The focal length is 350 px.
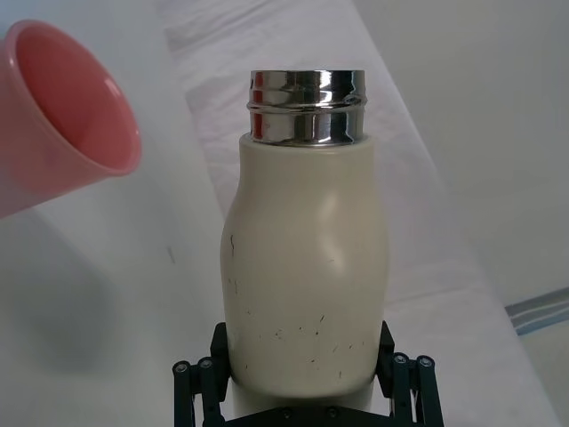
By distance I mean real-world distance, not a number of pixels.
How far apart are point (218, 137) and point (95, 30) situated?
25.4 cm

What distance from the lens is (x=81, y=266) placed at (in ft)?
0.720

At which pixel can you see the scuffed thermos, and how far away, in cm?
[304,271], 11.5 cm

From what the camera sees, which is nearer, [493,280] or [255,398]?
[255,398]

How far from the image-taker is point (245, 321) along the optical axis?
0.130 meters

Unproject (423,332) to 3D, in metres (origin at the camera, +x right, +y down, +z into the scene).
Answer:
(0.184, 0.153, 0.470)

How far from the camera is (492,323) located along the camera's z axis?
17.89 inches

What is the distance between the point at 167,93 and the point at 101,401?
15.94 inches

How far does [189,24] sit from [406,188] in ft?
1.609

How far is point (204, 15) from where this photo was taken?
635 mm

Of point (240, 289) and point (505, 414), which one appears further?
point (505, 414)

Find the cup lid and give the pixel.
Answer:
[53, 116]

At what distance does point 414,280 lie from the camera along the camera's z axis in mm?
482

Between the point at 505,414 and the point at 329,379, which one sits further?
the point at 505,414

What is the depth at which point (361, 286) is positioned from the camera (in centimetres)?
12.2

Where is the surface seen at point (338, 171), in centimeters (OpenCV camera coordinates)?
(1.6, -1.5, 11.0)

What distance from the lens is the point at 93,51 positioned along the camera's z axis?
338mm

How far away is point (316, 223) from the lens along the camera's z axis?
0.113m

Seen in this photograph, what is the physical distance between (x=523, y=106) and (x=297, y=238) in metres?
0.771
